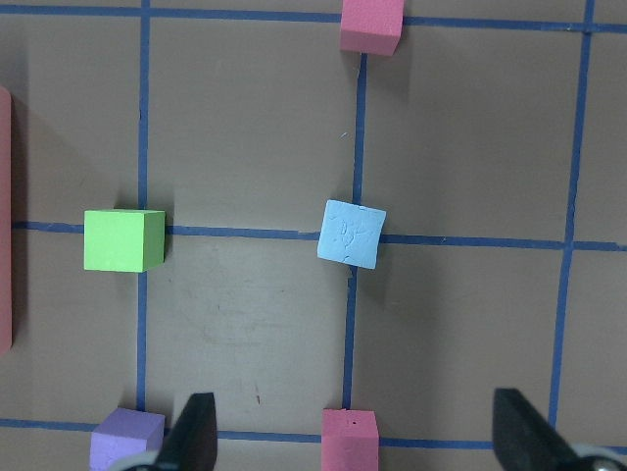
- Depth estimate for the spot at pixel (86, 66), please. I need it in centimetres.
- About 50.5 cm.
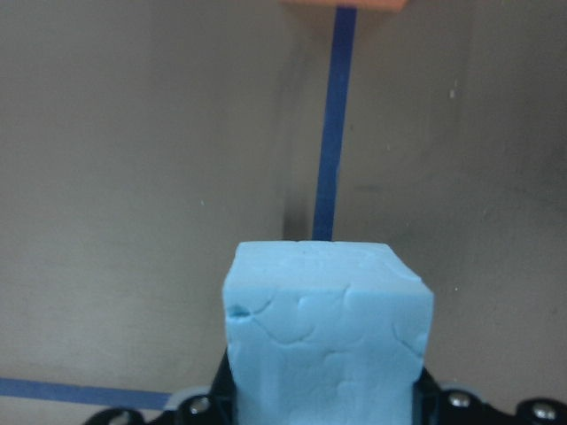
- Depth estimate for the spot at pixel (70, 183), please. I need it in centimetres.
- About 21.8 cm.
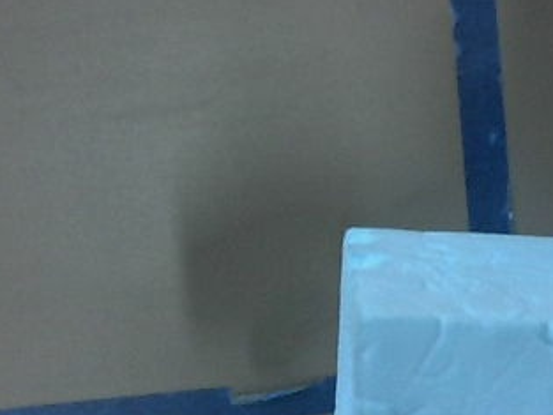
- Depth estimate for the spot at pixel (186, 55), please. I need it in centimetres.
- About 18.3 cm.
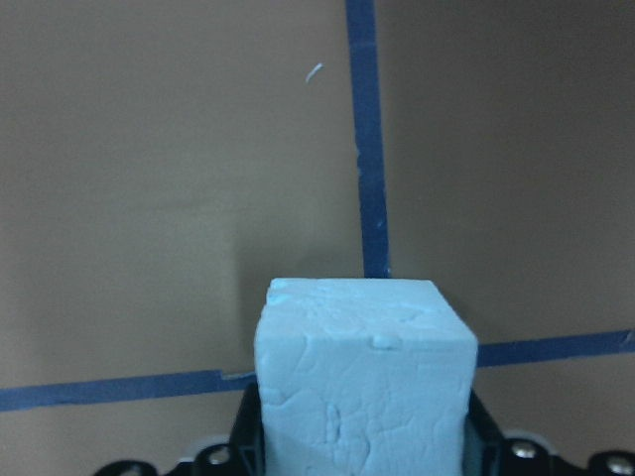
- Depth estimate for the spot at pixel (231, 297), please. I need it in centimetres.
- About 18.1 cm.
